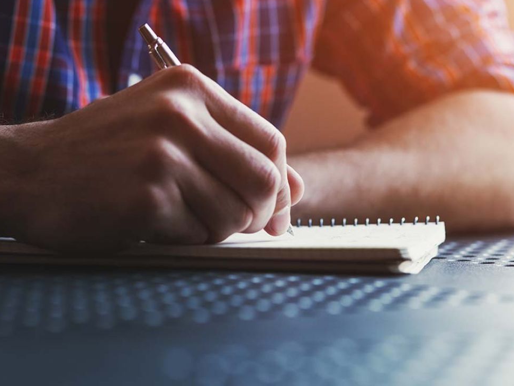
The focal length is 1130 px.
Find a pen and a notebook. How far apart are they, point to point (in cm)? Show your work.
Pen: at (165, 61), depth ≈ 58.6 cm
Notebook: at (268, 252), depth ≈ 50.1 cm
Difference in the image plane ≈ 10.7 cm
Depth difference = 58.6 − 50.1 = 8.5 cm
Distance = √(difference in the image plane² + depth difference²) = √(10.7² + 8.5²) = 13.7 cm
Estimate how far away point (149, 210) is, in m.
0.51
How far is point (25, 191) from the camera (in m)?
0.53
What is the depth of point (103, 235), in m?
0.51
